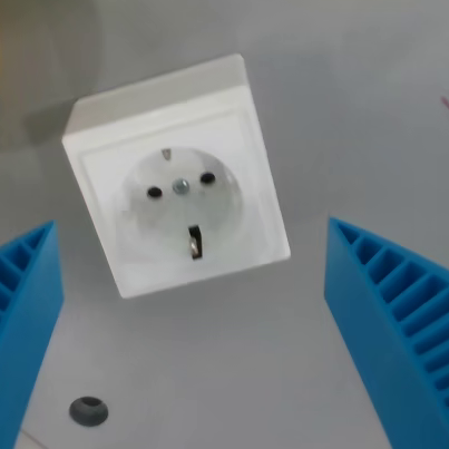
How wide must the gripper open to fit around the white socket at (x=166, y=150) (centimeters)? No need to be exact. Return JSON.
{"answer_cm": 6}
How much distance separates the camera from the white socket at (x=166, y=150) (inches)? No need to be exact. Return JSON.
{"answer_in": 8}
